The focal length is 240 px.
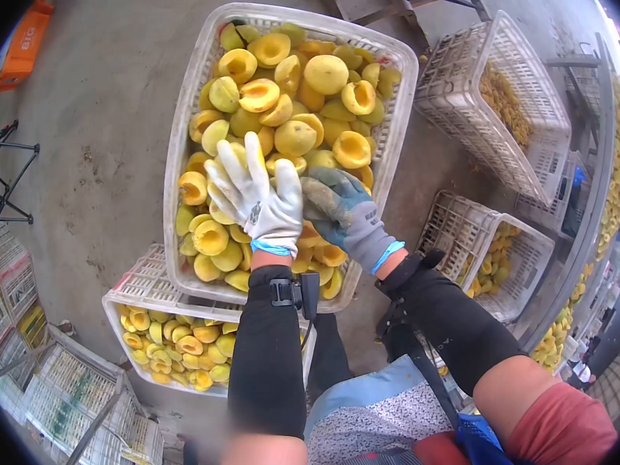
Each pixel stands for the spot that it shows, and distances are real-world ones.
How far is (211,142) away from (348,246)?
255 millimetres

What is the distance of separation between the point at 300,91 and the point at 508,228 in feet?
2.884

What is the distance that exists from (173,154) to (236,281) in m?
0.249

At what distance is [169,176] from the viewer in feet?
1.074

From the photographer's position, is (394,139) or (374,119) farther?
(374,119)

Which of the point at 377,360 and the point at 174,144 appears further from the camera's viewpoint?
the point at 377,360

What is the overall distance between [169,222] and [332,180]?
0.278m

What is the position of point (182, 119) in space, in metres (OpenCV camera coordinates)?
(-0.196, -0.170, 0.298)

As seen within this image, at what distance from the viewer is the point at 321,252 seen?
0.431m

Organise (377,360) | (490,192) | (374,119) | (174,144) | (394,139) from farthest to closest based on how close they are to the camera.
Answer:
(377,360) > (490,192) > (374,119) > (394,139) > (174,144)

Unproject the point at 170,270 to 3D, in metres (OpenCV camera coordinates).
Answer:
(-0.259, 0.072, 0.387)

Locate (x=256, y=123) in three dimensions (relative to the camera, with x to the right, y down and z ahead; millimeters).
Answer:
(-83, -167, 332)

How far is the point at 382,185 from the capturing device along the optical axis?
1.240ft

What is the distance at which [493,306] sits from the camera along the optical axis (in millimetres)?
708

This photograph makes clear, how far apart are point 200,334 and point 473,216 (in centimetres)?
72.8

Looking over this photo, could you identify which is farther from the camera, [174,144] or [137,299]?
[137,299]

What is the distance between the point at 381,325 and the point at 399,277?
641 millimetres

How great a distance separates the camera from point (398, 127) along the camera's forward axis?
343mm

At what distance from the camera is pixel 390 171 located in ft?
1.206

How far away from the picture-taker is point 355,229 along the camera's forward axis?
0.319 m

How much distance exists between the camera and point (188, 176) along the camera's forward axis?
0.348 metres

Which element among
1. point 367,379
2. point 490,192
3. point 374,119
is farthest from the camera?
point 490,192

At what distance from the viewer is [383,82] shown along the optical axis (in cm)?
35.2
